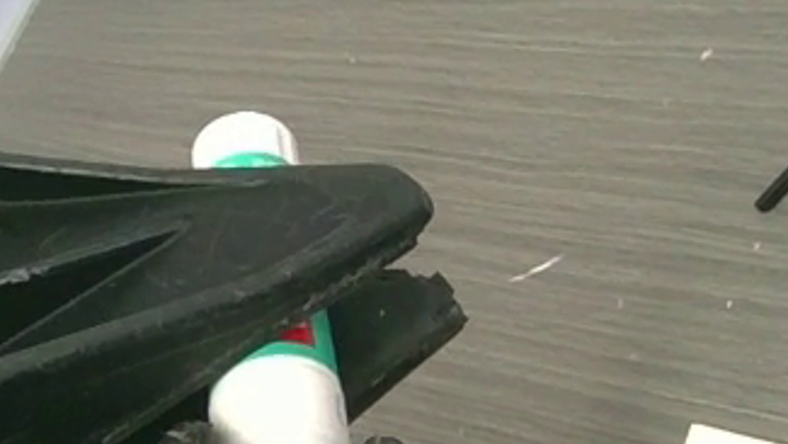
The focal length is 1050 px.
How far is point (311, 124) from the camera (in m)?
0.561
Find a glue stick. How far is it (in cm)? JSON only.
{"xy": [275, 399], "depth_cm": 14.3}
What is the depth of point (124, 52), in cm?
66.2
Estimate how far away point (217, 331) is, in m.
0.143
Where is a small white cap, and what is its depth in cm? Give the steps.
Position in the image: (248, 132)
Endpoints: (194, 142), (293, 136)
Apparent size = √((293 - 194)² + (142 - 136)²) = 99 px
Real size ≈ 1.8 cm
Depth = focal length · real size / apparent size = 1050 · 1.8 / 99 = 19.1 cm
